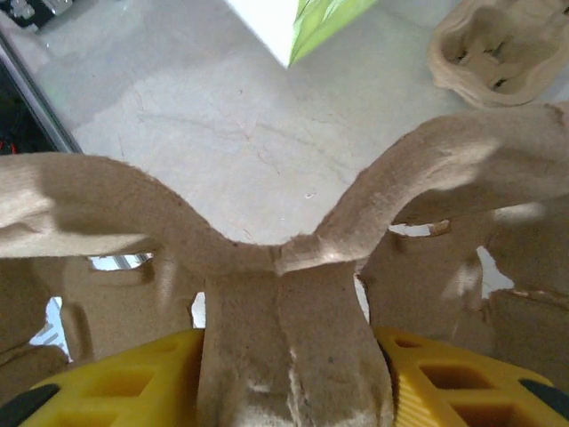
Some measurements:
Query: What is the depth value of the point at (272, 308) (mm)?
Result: 65 millimetres
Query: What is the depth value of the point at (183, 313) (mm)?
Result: 100 millimetres
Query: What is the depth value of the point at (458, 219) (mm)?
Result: 102 millimetres
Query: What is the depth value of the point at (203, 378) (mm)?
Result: 65 millimetres
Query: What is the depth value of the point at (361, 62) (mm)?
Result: 372 millimetres
